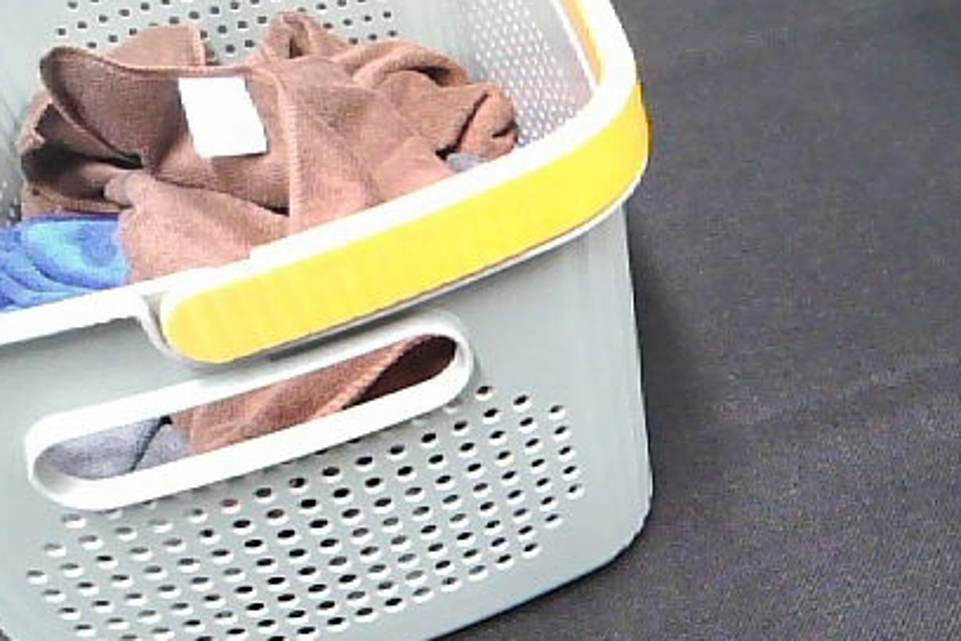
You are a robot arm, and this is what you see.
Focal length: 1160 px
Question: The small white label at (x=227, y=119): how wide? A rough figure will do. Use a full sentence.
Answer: Edge to edge, the small white label at (x=227, y=119) spans 0.03 m.

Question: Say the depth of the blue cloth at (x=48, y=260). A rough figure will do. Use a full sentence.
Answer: Looking through the camera, the blue cloth at (x=48, y=260) is about 0.48 m away.

